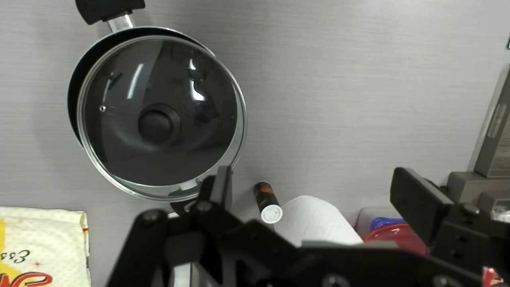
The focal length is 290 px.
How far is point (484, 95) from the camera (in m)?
0.63
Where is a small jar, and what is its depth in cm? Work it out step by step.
Position in the image: (264, 195)
Opposite edges: (258, 207), (276, 198)
Size in pixels = √((276 − 258)² + (207 − 198)²) = 20 px
Real size ≈ 3.9 cm
Depth = focal length × real size / size in pixels = 290 × 3.9 / 20 = 56.5 cm
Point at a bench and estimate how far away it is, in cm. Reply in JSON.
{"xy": [338, 99], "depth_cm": 58.2}
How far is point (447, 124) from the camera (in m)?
0.64
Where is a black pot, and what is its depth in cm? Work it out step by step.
Position in the image: (87, 65)
Opposite edges: (93, 163), (218, 59)
Size in pixels = √((218 − 93)² + (163 − 59)²) = 163 px
Real size ≈ 24.3 cm
Depth = focal length × real size / size in pixels = 290 × 24.3 / 163 = 43.2 cm
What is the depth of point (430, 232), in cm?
12.8
